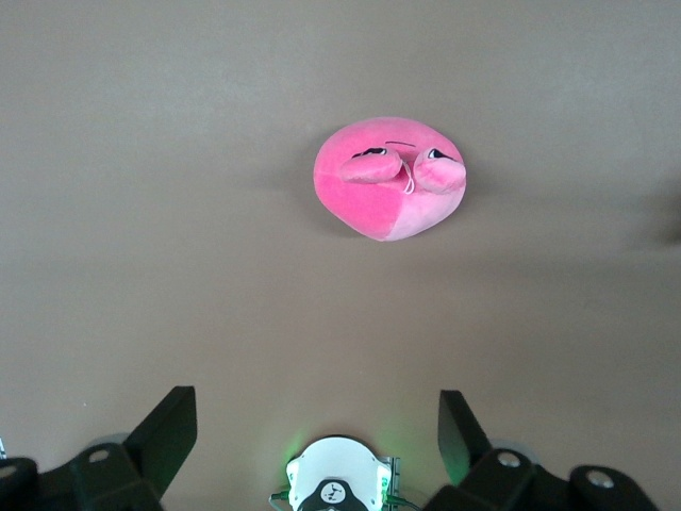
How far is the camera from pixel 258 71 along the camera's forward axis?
0.544m

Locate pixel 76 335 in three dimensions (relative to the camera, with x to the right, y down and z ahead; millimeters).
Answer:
(-450, 128, 688)

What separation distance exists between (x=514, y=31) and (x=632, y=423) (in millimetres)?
611

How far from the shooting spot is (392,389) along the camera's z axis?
0.666 meters

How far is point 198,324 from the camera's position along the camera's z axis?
0.661m

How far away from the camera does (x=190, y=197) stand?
60.1cm

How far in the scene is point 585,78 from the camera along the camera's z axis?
0.512m

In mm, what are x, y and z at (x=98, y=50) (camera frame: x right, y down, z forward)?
(-332, -283, 553)

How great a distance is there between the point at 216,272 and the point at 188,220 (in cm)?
8.7

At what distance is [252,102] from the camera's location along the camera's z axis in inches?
21.87

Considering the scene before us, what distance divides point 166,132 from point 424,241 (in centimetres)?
39.5

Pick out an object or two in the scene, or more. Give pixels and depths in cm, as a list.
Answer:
- pink toy (387, 178): 40.8 cm

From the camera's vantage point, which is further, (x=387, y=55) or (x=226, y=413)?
(x=226, y=413)

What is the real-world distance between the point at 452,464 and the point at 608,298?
0.576 meters

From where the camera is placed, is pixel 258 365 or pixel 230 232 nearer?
pixel 230 232

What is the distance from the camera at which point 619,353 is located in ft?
2.014

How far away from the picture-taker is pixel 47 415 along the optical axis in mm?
743
